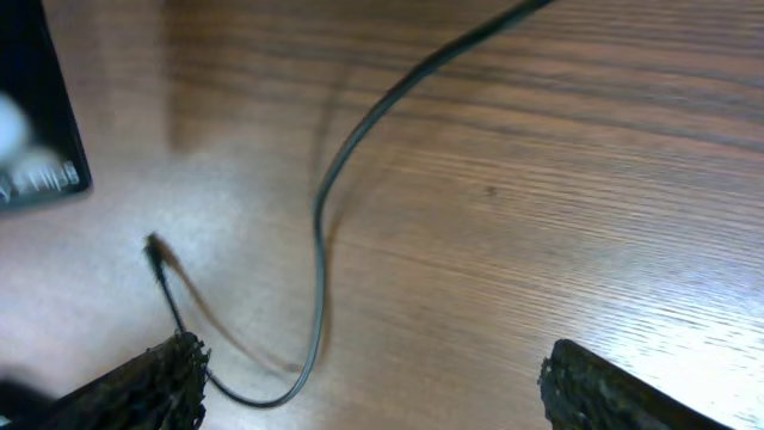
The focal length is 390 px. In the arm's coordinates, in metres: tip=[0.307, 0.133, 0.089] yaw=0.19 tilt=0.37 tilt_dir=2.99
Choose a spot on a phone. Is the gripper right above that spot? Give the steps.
Phone: pixel (43, 165)
Spot straight below the gripper: (450, 227)
Offset right in the picture ≈ -0.191 m
Offset up in the picture ≈ 0.028 m
Picture right, in the arm's axes = (cos(yaw), sin(yaw)) = (cos(0.19), sin(0.19)) = (0.982, 0.189)
Picture up, in the arm's axes = (-sin(yaw), cos(yaw)) = (-0.189, 0.982)
Move = offset right * picture right + offset up * picture up = -0.191 * (0.982, 0.189) + 0.028 * (-0.189, 0.982) = (-0.193, -0.009) m
Target = tip + move = (0.307, 0.133) + (-0.193, -0.009) = (0.114, 0.124) m
Distance to move = sqrt((-0.193)^2 + (-0.009)^2) = 0.193 m
Lined up (within 0.02 m)? 0.193 >= 0.02, so no
